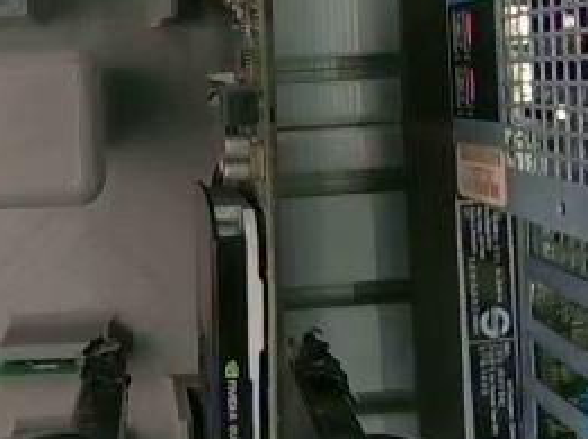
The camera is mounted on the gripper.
Input: What's the camera's distance to the grey holder near x=48, y=334?
Output: 28.1 cm
Input: Along the viewing direction, how far away is pixel x=138, y=97?
Output: 28.5 cm
Input: Would you say pixel x=571, y=25 sits under 42 cm away from the camera?
Output: yes
Input: Please compute the straight-line distance between the gpu near x=237, y=329 and the grey holder near x=48, y=334.
Output: 8.4 cm
Input: How far does the camera sit from the gpu near x=237, y=329?
Output: 22.7 cm
Input: What's the camera's distance to pixel x=316, y=395?
Output: 13.6 cm
Input: What's the distance between pixel x=70, y=296 and pixel x=336, y=219?
Output: 9.3 cm
Input: Pixel x=246, y=174 nearer to the lens than pixel x=179, y=77?
Output: yes
